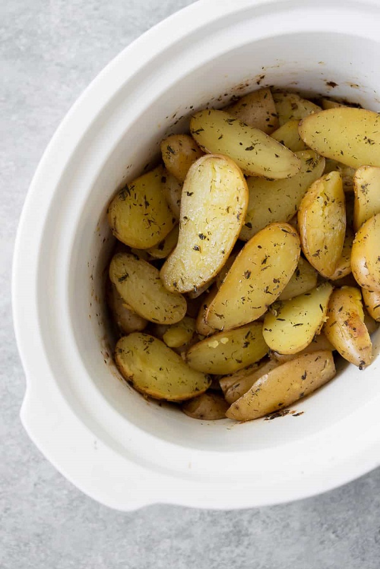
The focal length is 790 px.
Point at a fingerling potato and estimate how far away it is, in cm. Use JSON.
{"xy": [206, 222], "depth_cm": 40.4}
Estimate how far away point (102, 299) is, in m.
0.449
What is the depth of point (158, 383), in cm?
42.7
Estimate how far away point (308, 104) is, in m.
0.442
